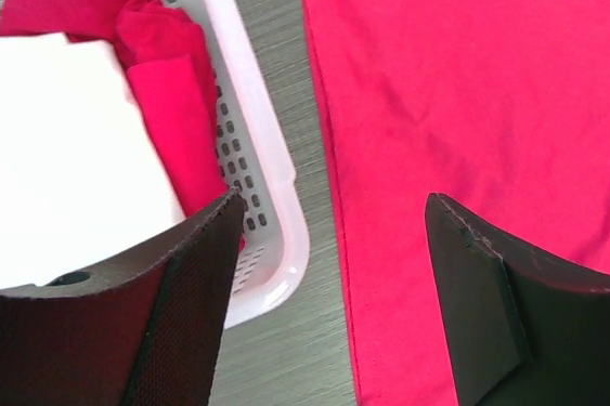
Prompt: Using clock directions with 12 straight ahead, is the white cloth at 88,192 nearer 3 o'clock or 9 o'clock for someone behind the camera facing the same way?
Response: 9 o'clock

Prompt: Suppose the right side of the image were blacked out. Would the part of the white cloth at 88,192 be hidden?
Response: No

